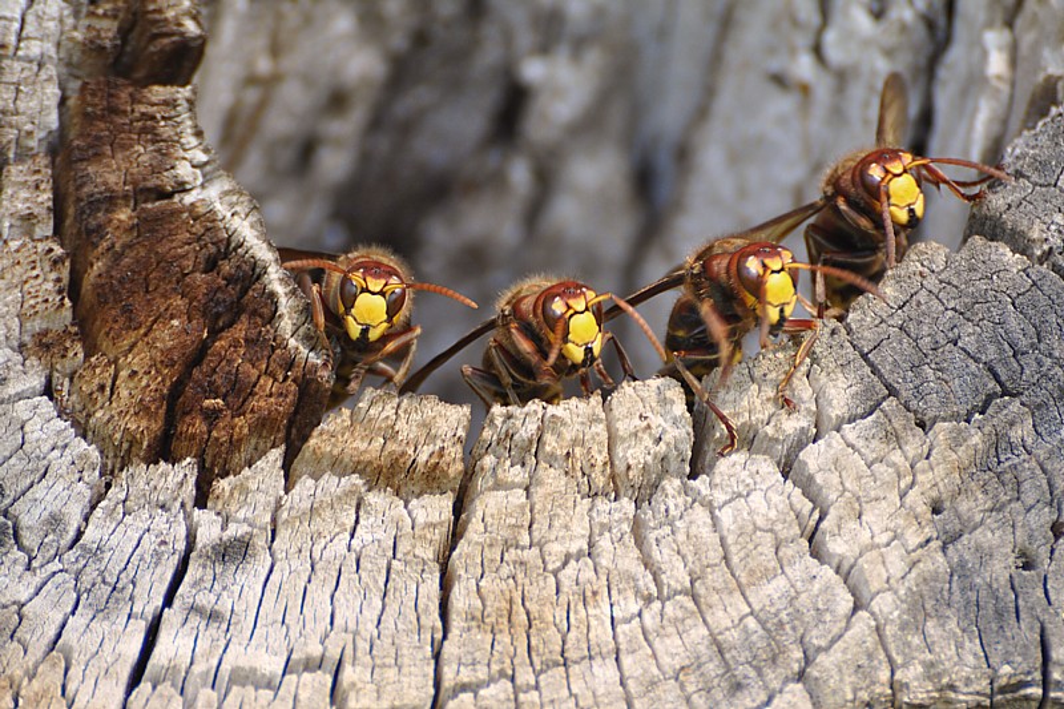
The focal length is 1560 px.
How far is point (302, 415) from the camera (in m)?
0.11
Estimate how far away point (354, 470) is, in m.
0.10
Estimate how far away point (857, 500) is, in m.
0.10
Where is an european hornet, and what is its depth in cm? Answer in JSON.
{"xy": [737, 303], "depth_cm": 11.5}
